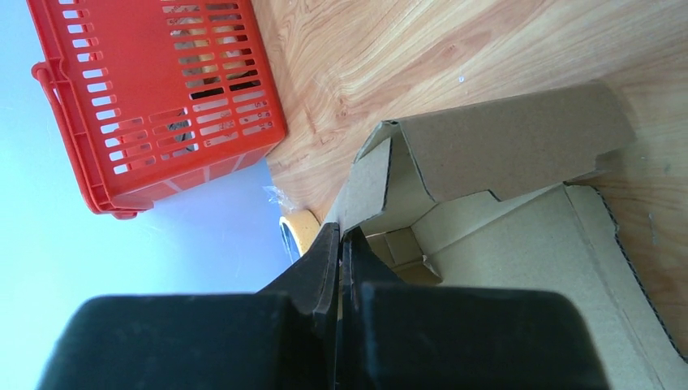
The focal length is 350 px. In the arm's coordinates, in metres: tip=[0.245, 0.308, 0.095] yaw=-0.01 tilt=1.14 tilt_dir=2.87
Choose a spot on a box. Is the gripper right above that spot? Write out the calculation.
Box: at (471, 218)
Spot straight below the gripper: (476, 185)
Error right in the picture ~ 0.004 m
Error up in the picture ~ -0.019 m
Picture right, in the arm's axes = (cos(yaw), sin(yaw)) = (cos(-0.01), sin(-0.01)) = (1.000, -0.010)
Picture up, in the arm's axes = (-sin(yaw), cos(yaw)) = (0.010, 1.000)
Move = error right * picture right + error up * picture up = 0.004 * (1.000, -0.010) + (-0.019) * (0.010, 1.000) = (0.004, -0.019) m
Target = tip + move = (0.245, 0.308) + (0.004, -0.019) = (0.249, 0.289) m
Distance to move = sqrt(0.004**2 + (-0.019)**2) = 0.019 m
Lined up (within 0.02 m)? 0.019 < 0.02, so yes
